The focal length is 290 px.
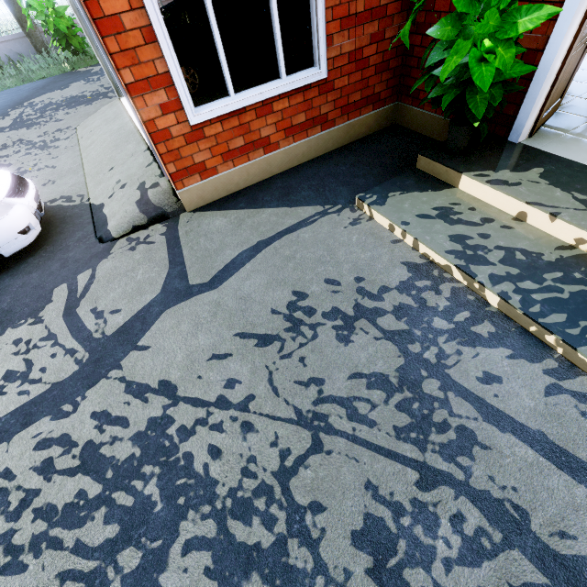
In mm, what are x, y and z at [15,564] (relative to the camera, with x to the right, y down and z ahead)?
(-1842, 1794, 1942)

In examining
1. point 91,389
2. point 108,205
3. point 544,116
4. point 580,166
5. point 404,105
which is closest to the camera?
point 91,389

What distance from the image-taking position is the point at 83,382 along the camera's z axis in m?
2.74

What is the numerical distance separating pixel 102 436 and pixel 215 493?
1.10 metres

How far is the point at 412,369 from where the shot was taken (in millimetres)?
2398

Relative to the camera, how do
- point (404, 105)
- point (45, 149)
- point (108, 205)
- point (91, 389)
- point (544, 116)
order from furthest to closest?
point (45, 149), point (404, 105), point (108, 205), point (544, 116), point (91, 389)

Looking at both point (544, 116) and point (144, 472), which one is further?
point (544, 116)

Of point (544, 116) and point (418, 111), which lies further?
point (418, 111)

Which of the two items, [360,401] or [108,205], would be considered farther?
[108,205]

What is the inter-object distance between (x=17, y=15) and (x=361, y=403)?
753 inches

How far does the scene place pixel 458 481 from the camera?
190cm

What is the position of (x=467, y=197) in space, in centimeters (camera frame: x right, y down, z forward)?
(203, -112, 342)

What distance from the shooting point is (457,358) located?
2.40 metres

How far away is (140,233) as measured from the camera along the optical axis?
412 cm

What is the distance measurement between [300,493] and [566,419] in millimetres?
1903

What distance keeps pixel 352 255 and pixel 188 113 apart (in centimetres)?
258

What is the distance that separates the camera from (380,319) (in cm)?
273

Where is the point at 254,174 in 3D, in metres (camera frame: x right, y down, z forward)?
(-0.59, -1.80, 4.45)

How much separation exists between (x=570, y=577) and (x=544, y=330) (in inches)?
60.3

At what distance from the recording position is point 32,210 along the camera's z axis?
13.3 ft

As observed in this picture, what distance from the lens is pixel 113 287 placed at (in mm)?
3504

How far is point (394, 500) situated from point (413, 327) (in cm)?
133

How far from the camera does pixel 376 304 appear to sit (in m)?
2.84
